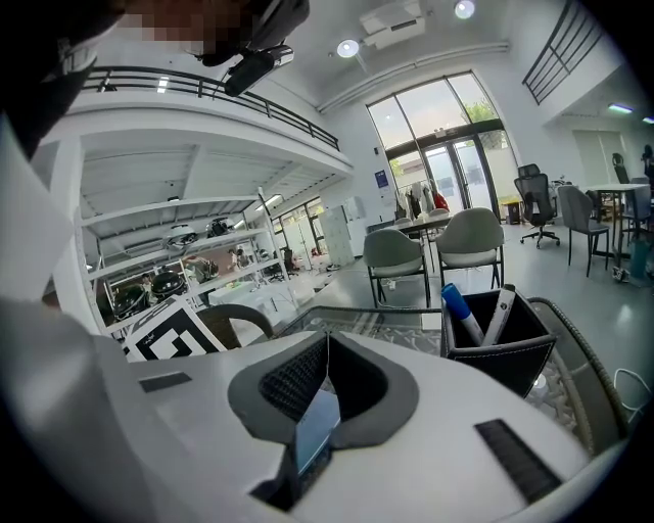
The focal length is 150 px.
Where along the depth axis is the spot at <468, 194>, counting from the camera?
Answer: Approx. 3.16 m.
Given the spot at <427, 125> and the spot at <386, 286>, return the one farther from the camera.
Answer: The spot at <427, 125>.
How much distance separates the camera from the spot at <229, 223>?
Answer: Approx. 1.53 m.
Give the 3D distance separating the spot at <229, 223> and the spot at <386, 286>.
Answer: Approx. 2.07 m.
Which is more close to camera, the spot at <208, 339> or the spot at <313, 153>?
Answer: The spot at <208, 339>.
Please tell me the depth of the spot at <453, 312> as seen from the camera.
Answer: Approx. 0.13 m.
